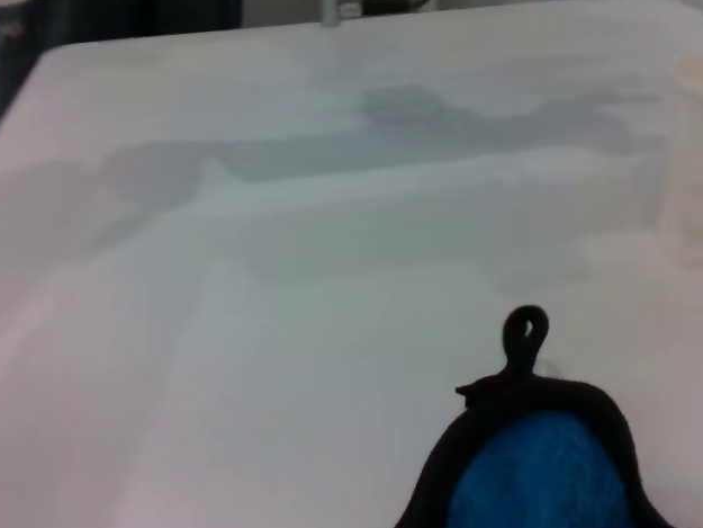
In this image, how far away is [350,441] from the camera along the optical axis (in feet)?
0.771

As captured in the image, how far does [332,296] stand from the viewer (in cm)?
30.3

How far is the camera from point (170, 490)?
0.733 feet

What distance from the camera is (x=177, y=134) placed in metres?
0.457

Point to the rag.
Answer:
(542,473)

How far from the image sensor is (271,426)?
0.243 meters

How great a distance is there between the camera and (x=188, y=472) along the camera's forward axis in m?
0.229

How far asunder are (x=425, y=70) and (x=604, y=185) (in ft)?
0.688

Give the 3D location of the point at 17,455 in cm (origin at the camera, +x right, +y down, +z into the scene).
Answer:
(-11.6, 6.7, 24.0)

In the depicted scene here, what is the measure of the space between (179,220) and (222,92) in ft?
0.602

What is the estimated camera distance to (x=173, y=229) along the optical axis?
0.358 m

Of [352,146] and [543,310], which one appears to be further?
[352,146]

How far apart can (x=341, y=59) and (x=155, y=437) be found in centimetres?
39.9

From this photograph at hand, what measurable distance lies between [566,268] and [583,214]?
4.9 cm

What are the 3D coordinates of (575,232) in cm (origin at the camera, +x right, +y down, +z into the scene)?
(10.9, -1.5, 33.3)

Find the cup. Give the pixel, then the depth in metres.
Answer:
[687,164], 0.300 metres

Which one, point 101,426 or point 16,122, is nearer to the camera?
point 101,426

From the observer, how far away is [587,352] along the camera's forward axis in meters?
0.265

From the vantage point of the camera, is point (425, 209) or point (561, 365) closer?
point (561, 365)
